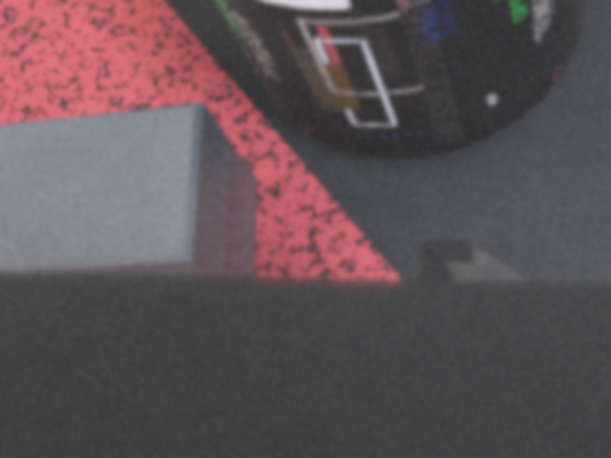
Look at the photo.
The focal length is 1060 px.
- Checking: how far is point [129, 195] from my camera right now, in inches?
- 7.5in
- Relative to point [550, 308], how far back does the block at [111, 195] sit, in inches?
- 4.9in
- What is the distance between point [198, 105] and point [129, 195], measured point to point, in inches?
- 0.8in
- Distance of the block at [111, 195] relative to point [355, 21], in inches?
- 2.2in
- Point [594, 109] is how far from the camera, in inches?
- 8.6in
- Camera-to-point [355, 21] range, in inches?
- 6.8in
- In this picture, how far from the camera is point [198, 105], in inches?
- 7.7in
- From the camera, how far is point [52, 211], in inches?
- 7.7in
